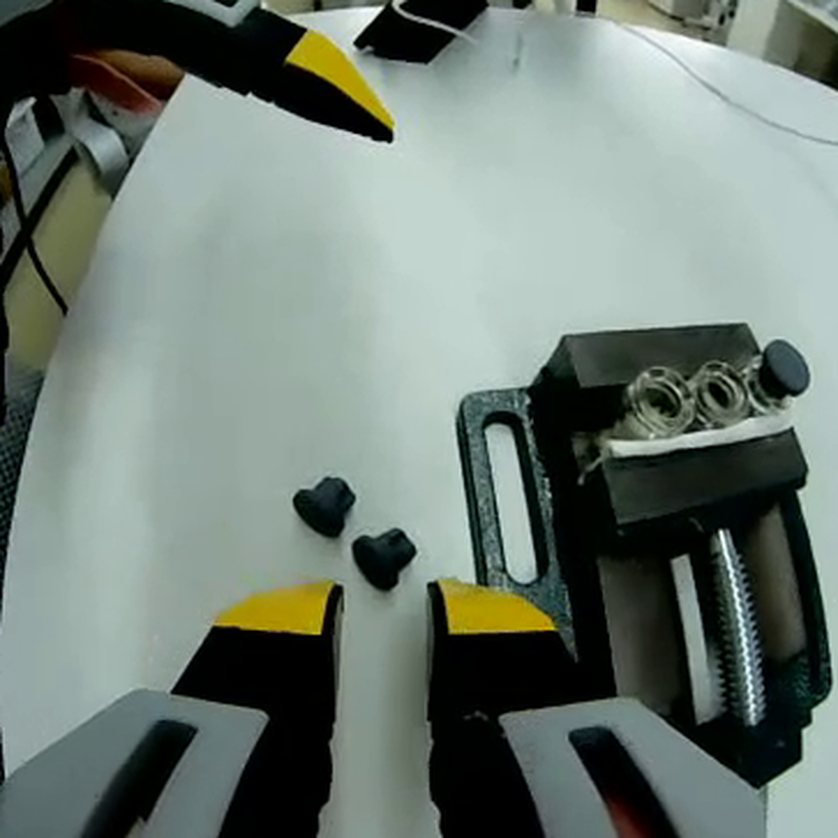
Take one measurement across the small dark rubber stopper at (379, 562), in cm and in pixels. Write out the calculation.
True size ≈ 1.7 cm
Edges: (358, 567), (415, 554)
Size in the image = √((415 - 358)² + (567 - 554)²) = 58 px
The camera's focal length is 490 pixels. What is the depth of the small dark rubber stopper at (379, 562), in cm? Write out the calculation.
Distance = focal length · true size / size in the image = 490 · 1.7 / 58 = 14.4 cm
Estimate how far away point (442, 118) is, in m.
0.296
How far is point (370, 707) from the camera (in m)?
0.119
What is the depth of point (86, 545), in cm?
14.8
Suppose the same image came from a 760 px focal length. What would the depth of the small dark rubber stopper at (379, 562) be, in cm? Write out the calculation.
Distance = focal length · true size / size in the image = 760 · 1.7 / 58 = 22.3 cm
